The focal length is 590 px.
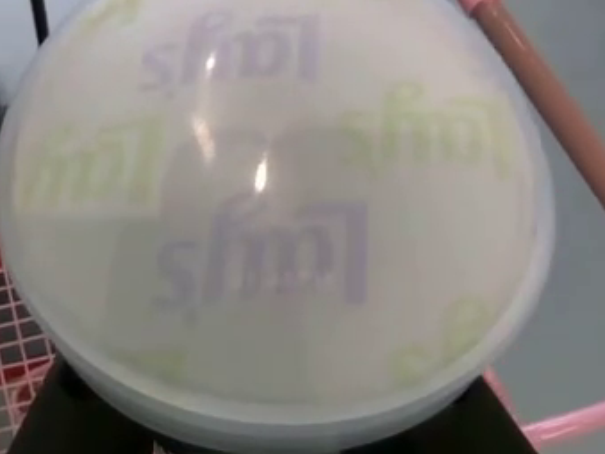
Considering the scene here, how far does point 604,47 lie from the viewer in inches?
81.10

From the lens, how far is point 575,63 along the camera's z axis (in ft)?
6.539

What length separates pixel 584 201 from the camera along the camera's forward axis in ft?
5.553

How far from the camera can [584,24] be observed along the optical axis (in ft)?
6.798

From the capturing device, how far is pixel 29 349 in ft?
3.327

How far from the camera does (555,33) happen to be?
2020 millimetres

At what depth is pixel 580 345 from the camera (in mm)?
1509

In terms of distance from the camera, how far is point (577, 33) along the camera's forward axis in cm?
204.9

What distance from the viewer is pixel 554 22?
80.21 inches
